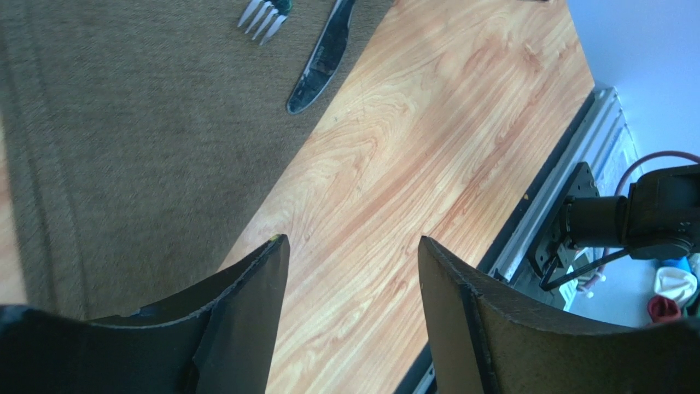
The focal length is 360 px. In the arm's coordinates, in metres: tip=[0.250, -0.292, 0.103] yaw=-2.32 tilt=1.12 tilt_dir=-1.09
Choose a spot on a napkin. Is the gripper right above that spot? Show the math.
Napkin: pixel (123, 148)
Where the gripper would land: (268, 246)
Gap right in the picture ~ -0.084 m
Gap up in the picture ~ 0.049 m
Picture right, in the arm's axes = (cos(yaw), sin(yaw)) = (cos(-2.32), sin(-2.32)) = (-0.681, -0.732)
Picture up, in the arm's axes = (-sin(yaw), cos(yaw)) = (0.732, -0.681)
Move = gap right * picture right + gap up * picture up = -0.084 * (-0.681, -0.732) + 0.049 * (0.732, -0.681) = (0.093, 0.028) m
New position = tip + move = (0.250, -0.292) + (0.093, 0.028) = (0.343, -0.264) m
Length of the move = sqrt(0.093**2 + 0.028**2) = 0.097 m
Lined up (within 0.02 m)? 0.097 >= 0.02, so no
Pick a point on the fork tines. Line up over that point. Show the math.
Fork tines: pixel (274, 28)
Where the gripper would land: (268, 246)
Gap right in the picture ~ -0.006 m
Gap up in the picture ~ 0.145 m
Picture right, in the arm's axes = (cos(yaw), sin(yaw)) = (cos(-2.32), sin(-2.32)) = (-0.681, -0.732)
Picture up, in the arm's axes = (-sin(yaw), cos(yaw)) = (0.732, -0.681)
Move = gap right * picture right + gap up * picture up = -0.006 * (-0.681, -0.732) + 0.145 * (0.732, -0.681) = (0.110, -0.094) m
New position = tip + move = (0.250, -0.292) + (0.110, -0.094) = (0.360, -0.386) m
Length of the move = sqrt(0.110**2 + (-0.094)**2) = 0.145 m
Already lined up (within 0.02 m)? 0.145 >= 0.02, so no
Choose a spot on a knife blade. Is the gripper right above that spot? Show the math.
Knife blade: pixel (319, 62)
Where the gripper would land: (268, 246)
Gap right in the picture ~ 0.028 m
Gap up in the picture ~ 0.131 m
Picture right, in the arm's axes = (cos(yaw), sin(yaw)) = (cos(-2.32), sin(-2.32)) = (-0.681, -0.732)
Picture up, in the arm's axes = (-sin(yaw), cos(yaw)) = (0.732, -0.681)
Move = gap right * picture right + gap up * picture up = 0.028 * (-0.681, -0.732) + 0.131 * (0.732, -0.681) = (0.077, -0.110) m
New position = tip + move = (0.250, -0.292) + (0.077, -0.110) = (0.327, -0.402) m
Length of the move = sqrt(0.077**2 + (-0.110)**2) = 0.134 m
Lined up (within 0.02 m)? 0.134 >= 0.02, so no
